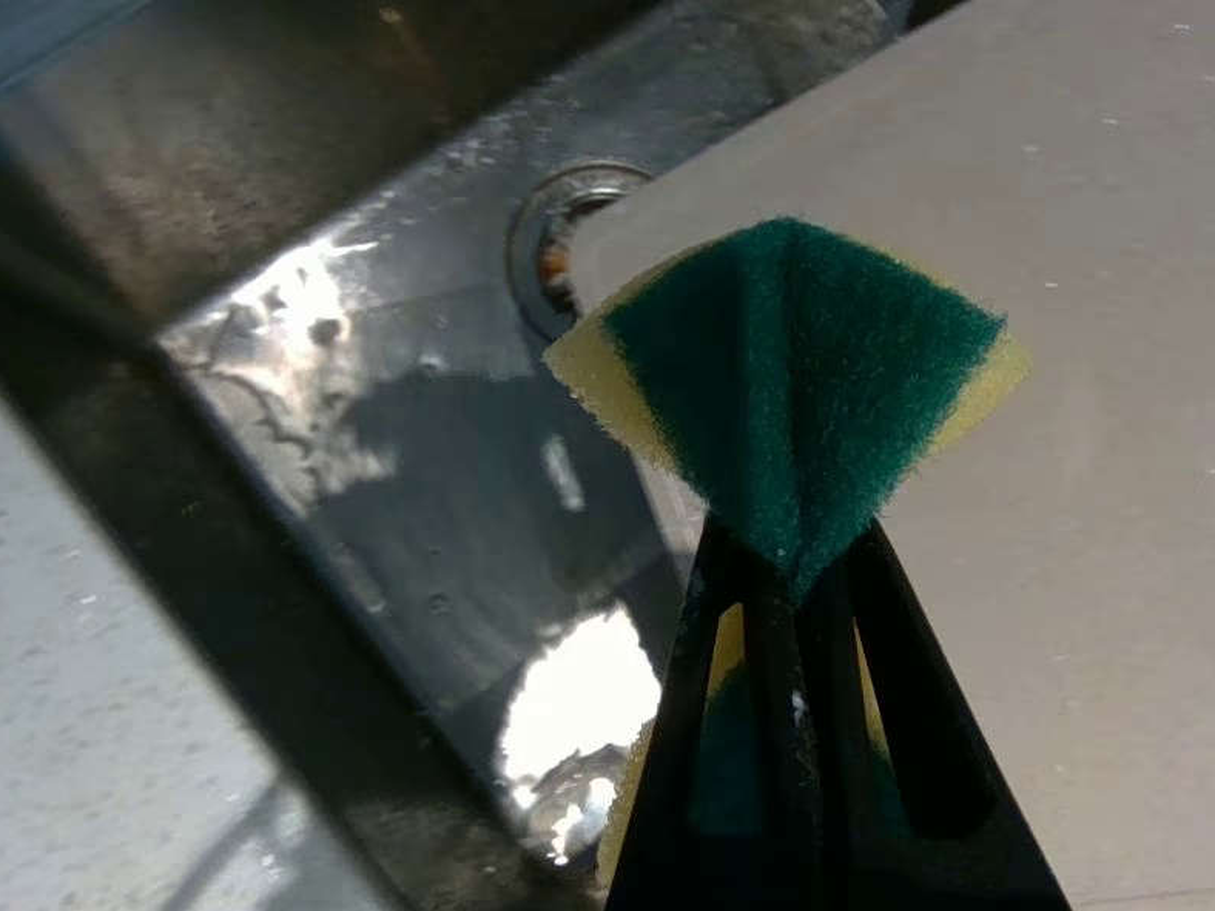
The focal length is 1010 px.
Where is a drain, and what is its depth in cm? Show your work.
Location: (538, 287)
Endpoints: (521, 313), (601, 162)
Size in the image = sqrt((601 - 521)^2 + (313 - 162)^2) = 171 px
Actual size: about 10.6 cm
Depth = focal length * actual size / size in the image = 1010 * 10.6 / 171 = 62.6 cm
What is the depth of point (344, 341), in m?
0.577
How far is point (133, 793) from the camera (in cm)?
34.5
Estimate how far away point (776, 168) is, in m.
0.284
